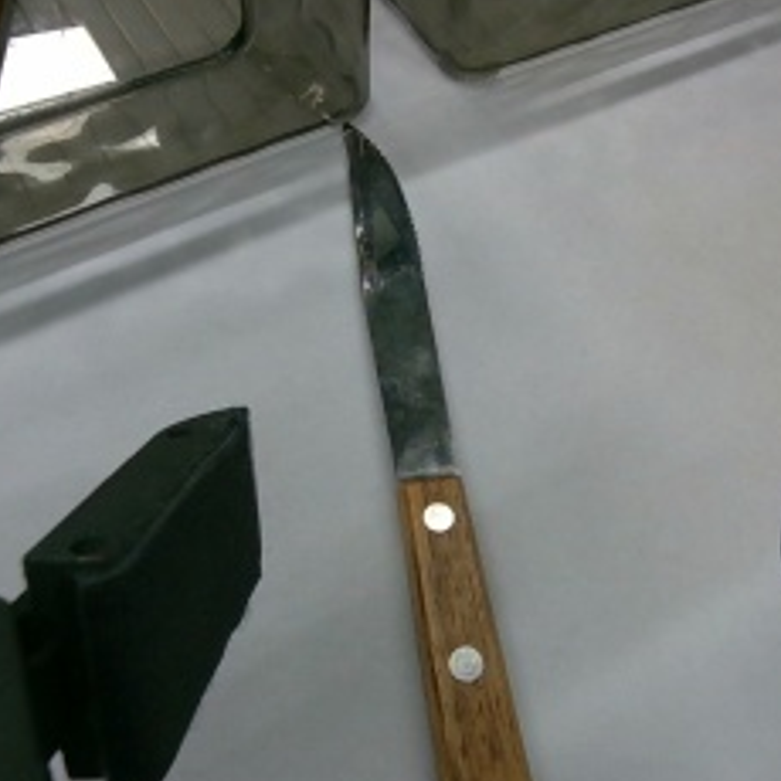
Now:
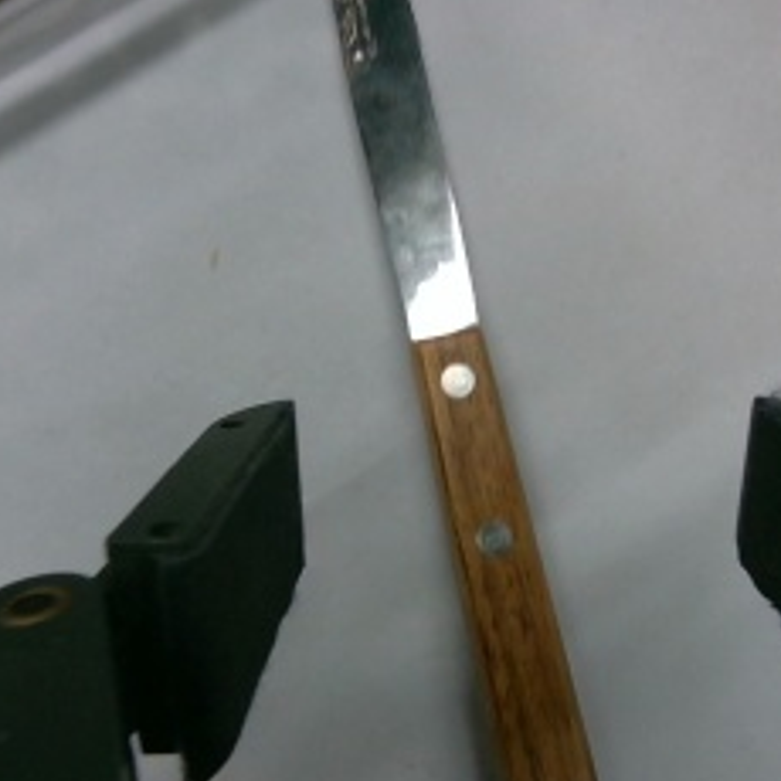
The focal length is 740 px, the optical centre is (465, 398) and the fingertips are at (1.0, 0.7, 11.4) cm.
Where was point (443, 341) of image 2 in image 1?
[427, 483]
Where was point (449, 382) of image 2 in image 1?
[430, 517]
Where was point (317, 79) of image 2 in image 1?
[335, 280]
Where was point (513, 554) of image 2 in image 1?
[484, 681]
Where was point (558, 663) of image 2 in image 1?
out of view
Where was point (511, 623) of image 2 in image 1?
[479, 749]
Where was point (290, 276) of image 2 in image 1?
[294, 427]
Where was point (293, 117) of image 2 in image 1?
[312, 305]
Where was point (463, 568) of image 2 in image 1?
[433, 686]
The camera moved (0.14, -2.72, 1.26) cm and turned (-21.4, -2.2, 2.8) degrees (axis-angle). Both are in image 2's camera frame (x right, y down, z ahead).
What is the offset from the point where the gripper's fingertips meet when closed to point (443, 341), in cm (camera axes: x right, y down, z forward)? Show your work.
Same point in image 1: (427, 483)
Lens distortion: small
With the camera's turn undone = (427, 483) rotated by (21.4, 2.2, -2.8) degrees = (452, 203)
Parallax in y = 203 - 341 = -138 px
Pixels from centre = 203 - 398 = -195 px
Depth = (focal length · move down - pixels from centre · move ahead) / parallax = (740 · (-2.72) - (-195) · 1.26) / (-138) = (-2012.8 - (-245.7)) / (-138) = -1767.1 / (-138) = 12.8 cm
Right of the camera = (x - centre x) · depth / focal length = (443 - 465) · 12.8 / 740 = -0.4 cm
Down from the camera = (y - centre y) · depth / focal length = (341 - 398) · 12.8 / 740 = -1.0 cm
From the fingertips = (right, down, depth) - fingertips = (-0.4, -1.0, 12.8) - (1.0, 0.7, 11.4) = (-1.4, -1.7, 1.4) cm
Is that point where the fingertips would close? no
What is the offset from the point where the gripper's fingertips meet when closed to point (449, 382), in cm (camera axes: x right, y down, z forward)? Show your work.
Same point in image 1: (430, 517)
Lens distortion: small
With the camera's turn undone = (430, 517) rotated by (21.4, 2.2, -2.8) degrees = (458, 238)
Parallax in y = 238 - 382 = -144 px
Pixels from centre = 238 - 398 = -160 px
Depth = (focal length · move down - pixels from centre · move ahead) / parallax = (740 · (-2.72) - (-160) · 1.26) / (-144) = (-2012.8 - (-201.6)) / (-144) = -1811.2 / (-144) = 12.6 cm
Right of the camera = (x - centre x) · depth / focal length = (449 - 465) · 12.6 / 740 = -0.3 cm
Down from the camera = (y - centre y) · depth / focal length = (382 - 398) · 12.6 / 740 = -0.3 cm
From the fingertips = (right, down, depth) - fingertips = (-0.3, -0.3, 12.6) - (1.0, 0.7, 11.4) = (-1.3, -1.0, 1.2) cm
Is that point where the fingertips would close? maybe
